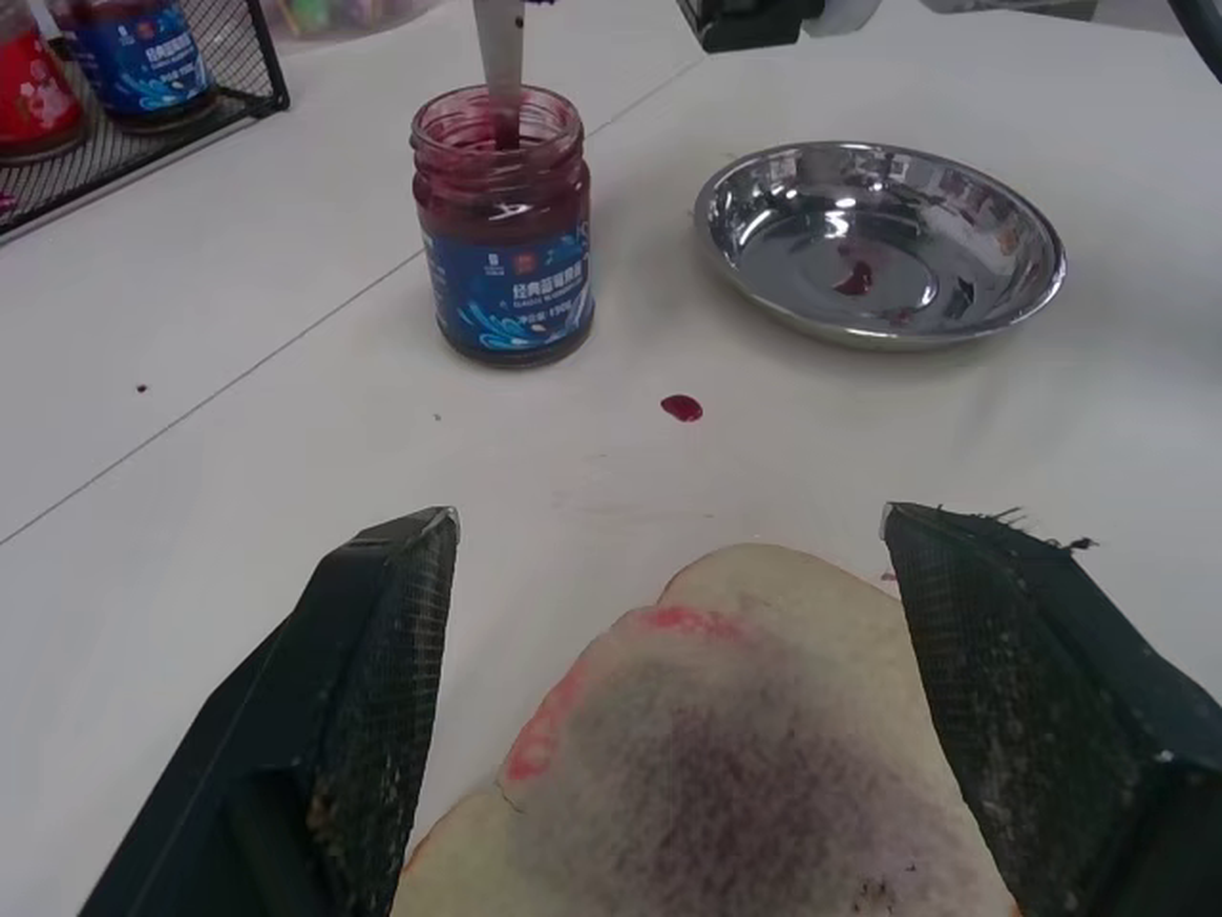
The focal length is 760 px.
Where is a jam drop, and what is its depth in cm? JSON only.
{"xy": [682, 407], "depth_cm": 26.4}
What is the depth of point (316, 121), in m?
0.42
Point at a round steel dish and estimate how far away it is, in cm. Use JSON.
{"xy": [936, 209], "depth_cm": 32.5}
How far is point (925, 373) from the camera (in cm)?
27.6
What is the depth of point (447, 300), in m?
0.26
